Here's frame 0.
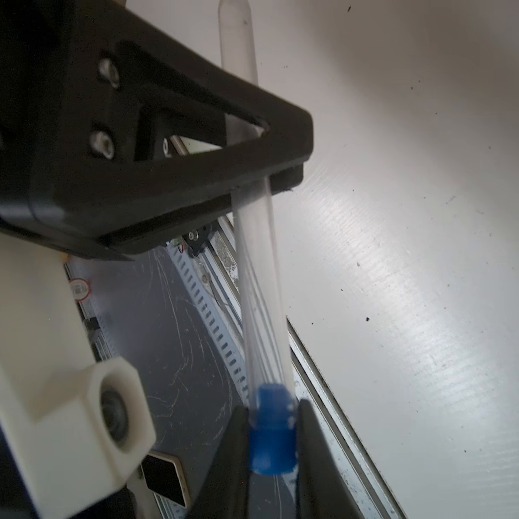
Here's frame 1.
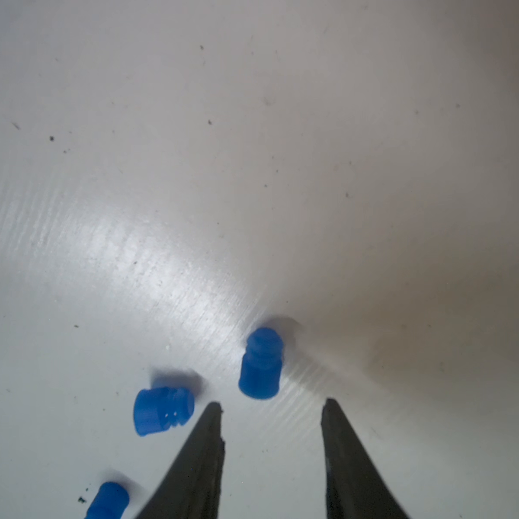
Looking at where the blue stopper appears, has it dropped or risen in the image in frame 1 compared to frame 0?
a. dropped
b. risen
b.

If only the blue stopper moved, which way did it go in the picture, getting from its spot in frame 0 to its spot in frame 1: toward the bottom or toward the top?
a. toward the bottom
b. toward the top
b.

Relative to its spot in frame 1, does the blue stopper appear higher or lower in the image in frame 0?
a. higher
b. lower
b.

